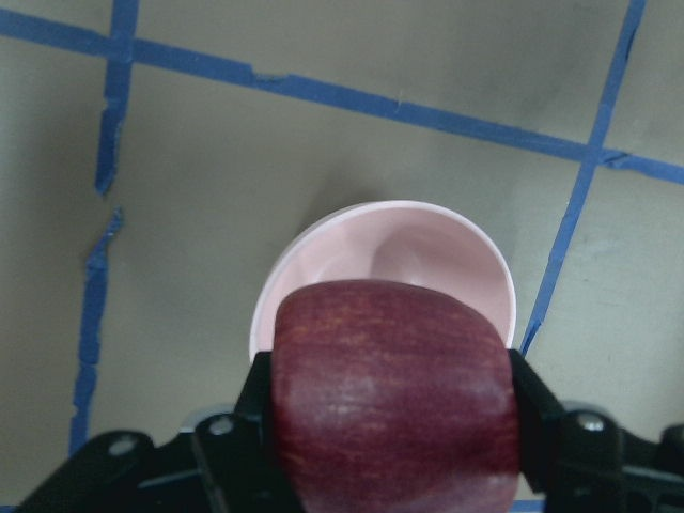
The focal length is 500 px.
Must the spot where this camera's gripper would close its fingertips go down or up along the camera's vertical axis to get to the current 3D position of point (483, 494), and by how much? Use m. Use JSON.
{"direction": "down", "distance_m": 0.020}

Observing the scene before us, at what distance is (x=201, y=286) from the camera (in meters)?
0.247

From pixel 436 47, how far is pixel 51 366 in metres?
0.240

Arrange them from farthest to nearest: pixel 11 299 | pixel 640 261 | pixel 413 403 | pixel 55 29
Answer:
pixel 640 261, pixel 11 299, pixel 55 29, pixel 413 403

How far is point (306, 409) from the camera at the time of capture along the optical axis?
4.59 inches

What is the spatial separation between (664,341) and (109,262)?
0.340 meters

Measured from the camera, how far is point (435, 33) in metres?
0.238

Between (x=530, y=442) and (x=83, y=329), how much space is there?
0.208m

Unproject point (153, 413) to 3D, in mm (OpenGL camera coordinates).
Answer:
(-103, -83, -260)

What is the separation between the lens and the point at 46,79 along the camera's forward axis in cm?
20.6

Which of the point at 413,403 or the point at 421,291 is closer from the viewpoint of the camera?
the point at 413,403

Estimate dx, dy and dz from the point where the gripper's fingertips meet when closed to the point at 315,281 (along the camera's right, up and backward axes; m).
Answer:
(-0.029, 0.025, -0.097)

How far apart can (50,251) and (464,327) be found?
0.625 ft

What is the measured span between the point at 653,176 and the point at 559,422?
239mm

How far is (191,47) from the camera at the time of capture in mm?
215

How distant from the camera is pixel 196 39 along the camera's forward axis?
0.215 metres

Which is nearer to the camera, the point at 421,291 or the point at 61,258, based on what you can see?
the point at 421,291

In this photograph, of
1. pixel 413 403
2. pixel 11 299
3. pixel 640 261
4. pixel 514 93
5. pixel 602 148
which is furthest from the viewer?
pixel 640 261

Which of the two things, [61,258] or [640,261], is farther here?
[640,261]

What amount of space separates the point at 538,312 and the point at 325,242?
14.2cm

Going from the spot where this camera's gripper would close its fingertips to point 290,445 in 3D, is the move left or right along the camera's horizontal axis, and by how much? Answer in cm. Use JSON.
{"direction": "left", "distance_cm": 2.5}

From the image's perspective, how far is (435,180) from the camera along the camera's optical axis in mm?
260

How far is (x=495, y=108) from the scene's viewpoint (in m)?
0.256

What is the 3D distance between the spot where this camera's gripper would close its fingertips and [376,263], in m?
0.111

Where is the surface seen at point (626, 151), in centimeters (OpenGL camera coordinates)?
(15.6, 5.8, -28.2)

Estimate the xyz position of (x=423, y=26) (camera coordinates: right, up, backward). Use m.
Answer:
(0.035, 0.108, -0.236)

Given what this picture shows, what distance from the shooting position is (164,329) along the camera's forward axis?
24.8 cm
